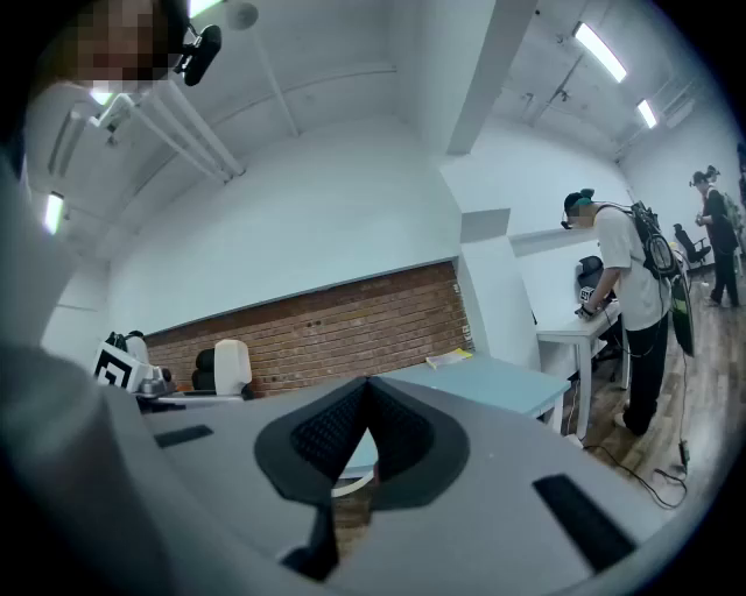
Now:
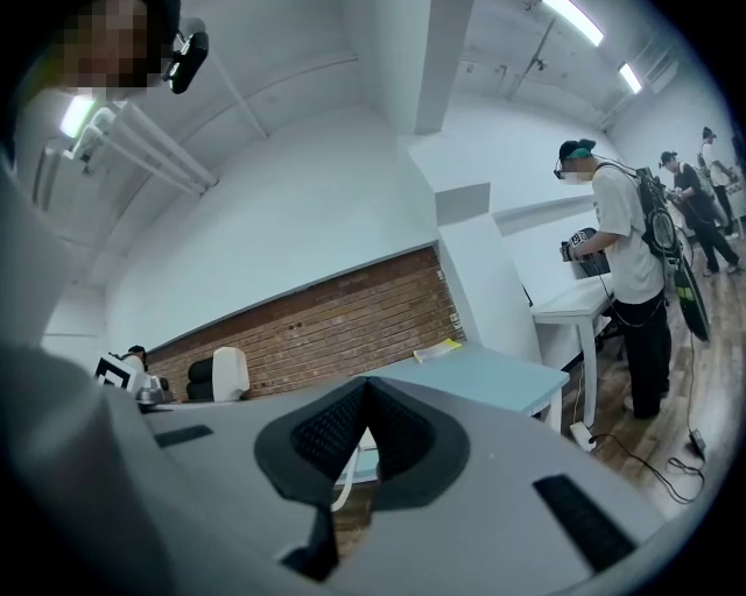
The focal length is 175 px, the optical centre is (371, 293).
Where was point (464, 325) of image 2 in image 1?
[474, 337]
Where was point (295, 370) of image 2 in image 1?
[309, 367]
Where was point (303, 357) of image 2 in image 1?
[319, 355]
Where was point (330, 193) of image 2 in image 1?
[360, 200]
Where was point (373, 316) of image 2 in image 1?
[391, 321]
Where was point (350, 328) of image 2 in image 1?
[368, 331]
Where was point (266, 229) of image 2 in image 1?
[293, 226]
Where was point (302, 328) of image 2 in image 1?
[320, 327]
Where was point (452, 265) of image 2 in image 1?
[470, 281]
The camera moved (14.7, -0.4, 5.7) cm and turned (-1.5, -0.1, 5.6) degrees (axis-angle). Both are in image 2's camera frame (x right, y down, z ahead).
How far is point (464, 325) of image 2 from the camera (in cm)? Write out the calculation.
Same point in image 1: (474, 337)
Lens distortion: too large to triangulate
Depth by eye: about 107.2 cm
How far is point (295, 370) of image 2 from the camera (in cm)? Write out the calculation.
Same point in image 1: (309, 367)
Lens distortion: too large to triangulate
Depth by eye: about 114.2 cm
